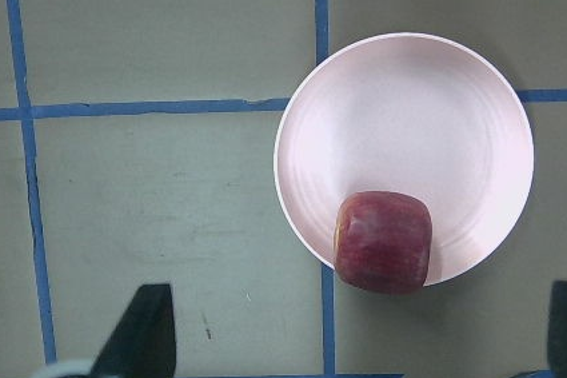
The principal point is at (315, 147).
Query: Assuming the axes x forward, y left, z up, what is the location of the apple in inches relative to the camera?
Result: (17.1, -1.8, -2.4)
